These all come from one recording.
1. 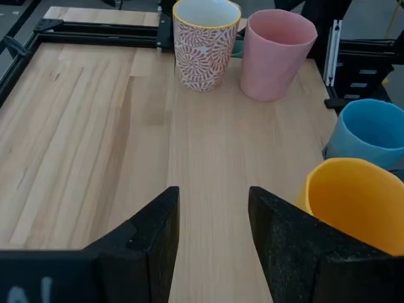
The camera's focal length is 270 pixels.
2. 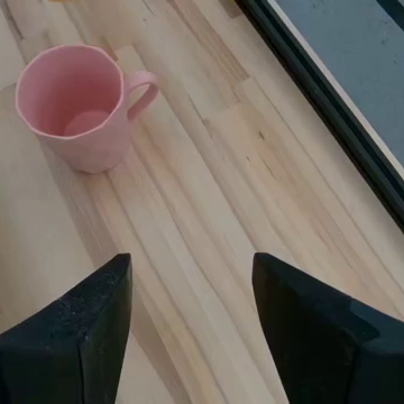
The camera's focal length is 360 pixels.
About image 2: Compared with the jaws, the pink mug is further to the left in the image.
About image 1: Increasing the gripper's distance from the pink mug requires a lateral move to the left.
